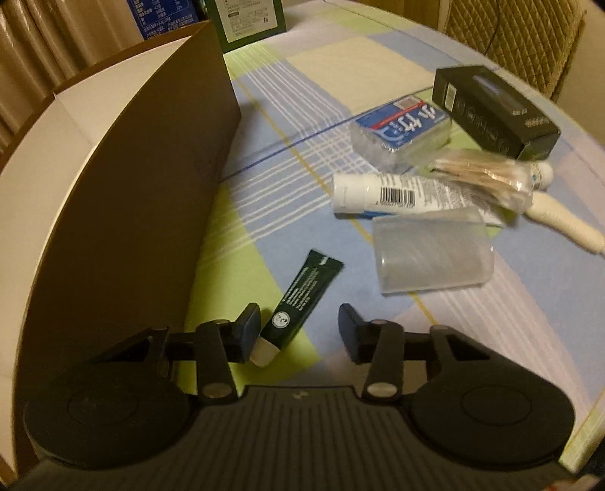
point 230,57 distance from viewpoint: 38.1 cm
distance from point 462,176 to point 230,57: 40.4 cm
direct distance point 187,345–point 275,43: 47.2 cm
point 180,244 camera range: 17.5 cm
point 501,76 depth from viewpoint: 29.1 cm
